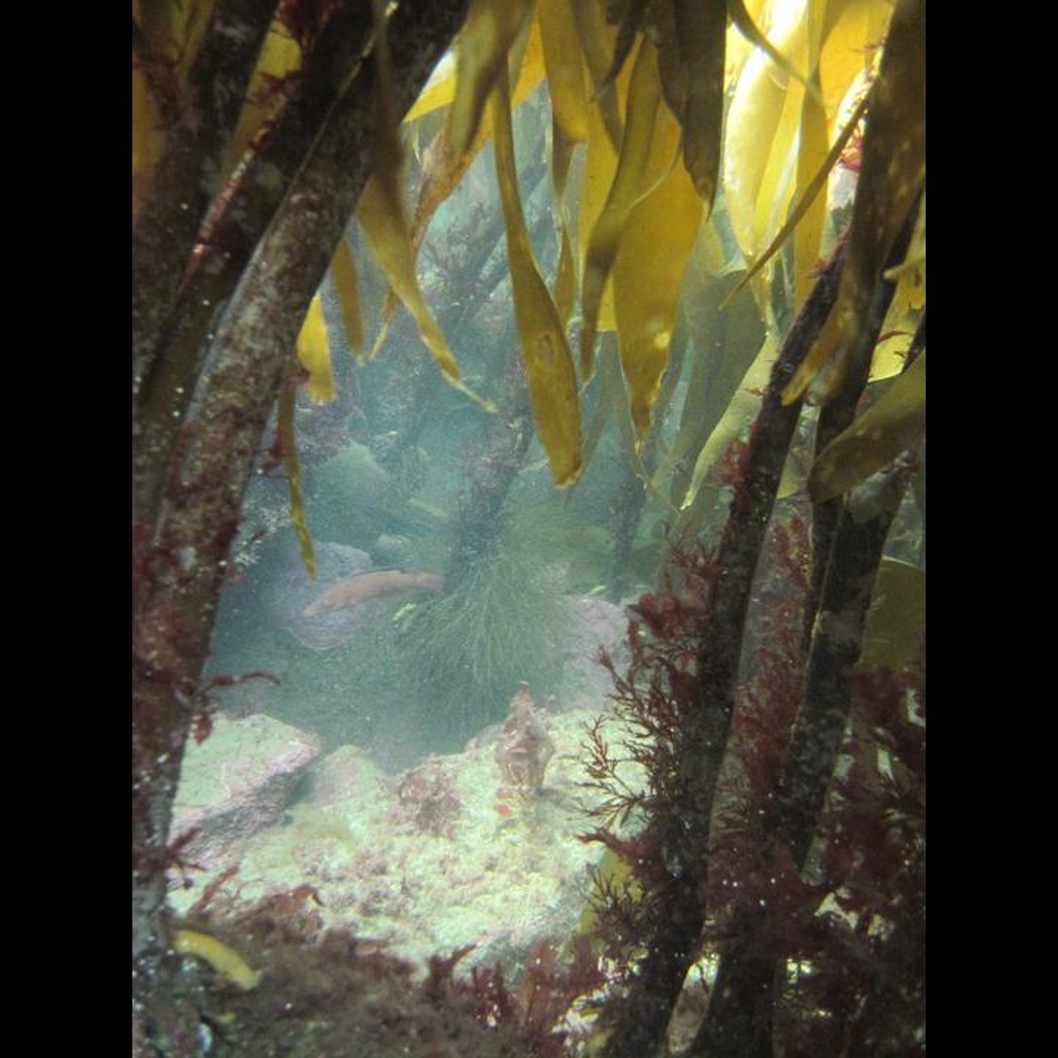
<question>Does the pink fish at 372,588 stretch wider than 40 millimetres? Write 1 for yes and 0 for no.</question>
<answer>1</answer>
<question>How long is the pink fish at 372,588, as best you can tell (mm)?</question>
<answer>Approximately 284 millimetres.</answer>
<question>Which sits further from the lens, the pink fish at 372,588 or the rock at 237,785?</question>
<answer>That's the pink fish.</answer>
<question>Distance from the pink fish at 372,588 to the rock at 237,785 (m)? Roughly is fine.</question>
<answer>Approximately 0.49 metres.</answer>
